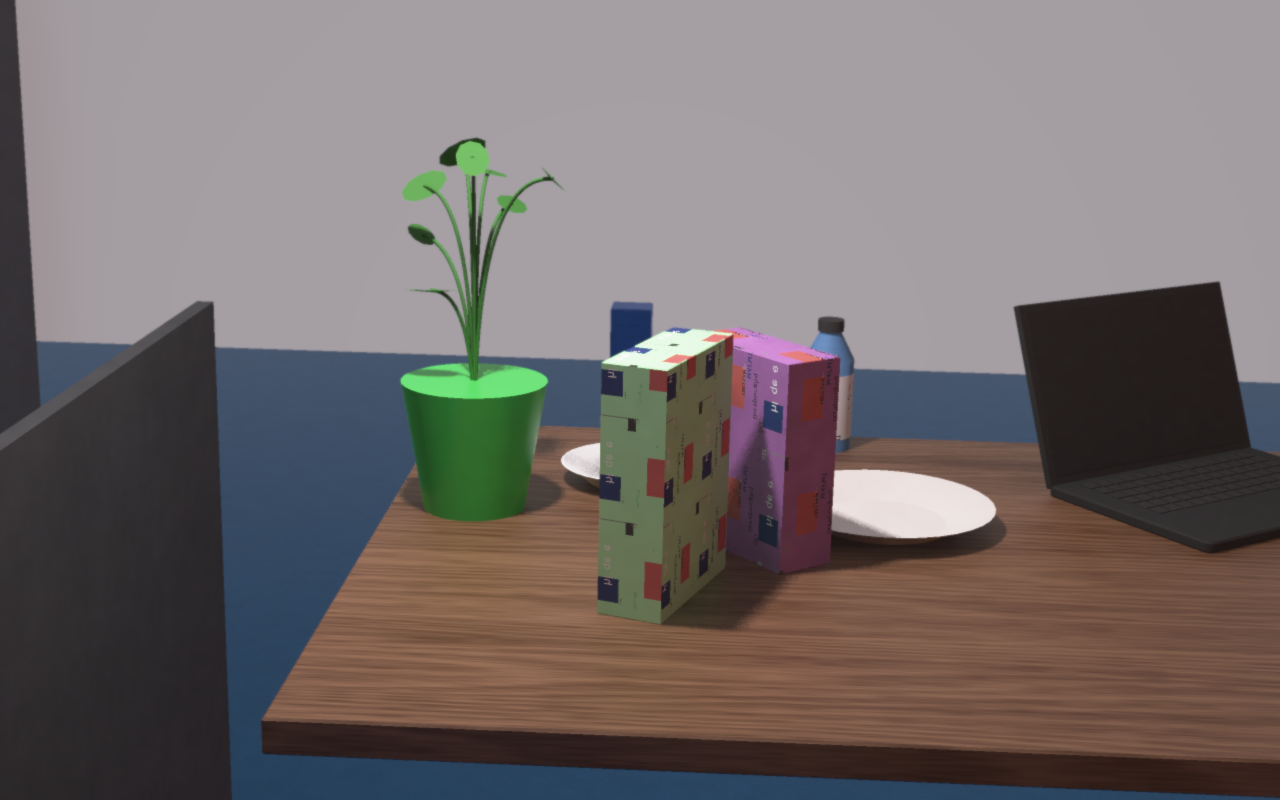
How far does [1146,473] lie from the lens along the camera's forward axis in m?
1.95

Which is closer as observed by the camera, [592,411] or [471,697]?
[471,697]

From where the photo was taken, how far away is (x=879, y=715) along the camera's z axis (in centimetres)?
135.5

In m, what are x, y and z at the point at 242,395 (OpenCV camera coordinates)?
(-1.325, -0.015, 5.956)

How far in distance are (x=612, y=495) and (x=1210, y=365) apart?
34.50 inches

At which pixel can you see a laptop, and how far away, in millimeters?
(1148, 415), 1992 millimeters

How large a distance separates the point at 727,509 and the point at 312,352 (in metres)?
5.06

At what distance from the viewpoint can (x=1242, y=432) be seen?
2.07 metres

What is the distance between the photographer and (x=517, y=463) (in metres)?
1.78

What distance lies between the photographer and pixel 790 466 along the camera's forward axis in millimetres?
1628

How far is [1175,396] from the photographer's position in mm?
2018

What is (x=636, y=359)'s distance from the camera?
59.12 inches

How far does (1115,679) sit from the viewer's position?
4.700 feet

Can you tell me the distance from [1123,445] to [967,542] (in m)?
0.31

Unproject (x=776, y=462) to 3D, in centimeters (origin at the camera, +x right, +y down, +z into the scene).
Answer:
(12.5, 5.7, 163.2)

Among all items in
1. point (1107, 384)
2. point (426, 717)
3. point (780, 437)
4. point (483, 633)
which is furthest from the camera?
point (1107, 384)

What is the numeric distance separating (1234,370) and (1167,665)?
710 millimetres

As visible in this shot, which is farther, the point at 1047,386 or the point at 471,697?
the point at 1047,386
